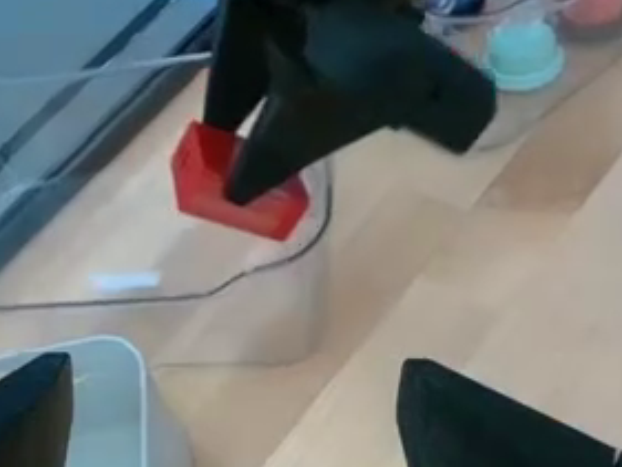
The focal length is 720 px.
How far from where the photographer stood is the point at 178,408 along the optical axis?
1.260ft

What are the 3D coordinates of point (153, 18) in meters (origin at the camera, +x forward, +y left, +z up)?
(2.105, 0.470, 0.639)

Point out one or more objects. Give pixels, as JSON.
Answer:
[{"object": "clear tray", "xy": [32, 189]}]

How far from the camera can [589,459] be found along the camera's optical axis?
0.078 m

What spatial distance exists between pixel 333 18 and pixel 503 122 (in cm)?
23.9

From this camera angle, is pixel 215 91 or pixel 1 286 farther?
pixel 1 286

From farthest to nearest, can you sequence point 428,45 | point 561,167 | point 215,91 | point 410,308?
1. point 561,167
2. point 410,308
3. point 215,91
4. point 428,45

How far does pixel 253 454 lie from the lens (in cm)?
36.0

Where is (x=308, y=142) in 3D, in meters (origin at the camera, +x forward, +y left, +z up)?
(0.300, 0.002, 0.037)

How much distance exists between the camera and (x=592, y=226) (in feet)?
1.330

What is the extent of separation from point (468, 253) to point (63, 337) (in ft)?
0.795

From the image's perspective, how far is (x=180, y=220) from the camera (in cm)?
46.5

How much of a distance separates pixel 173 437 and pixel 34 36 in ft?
7.091

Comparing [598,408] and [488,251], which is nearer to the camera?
[598,408]

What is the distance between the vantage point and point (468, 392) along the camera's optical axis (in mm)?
95

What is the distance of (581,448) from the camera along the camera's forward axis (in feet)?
0.263

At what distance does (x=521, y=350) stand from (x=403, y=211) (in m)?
0.106

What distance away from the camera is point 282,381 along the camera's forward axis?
15.07 inches
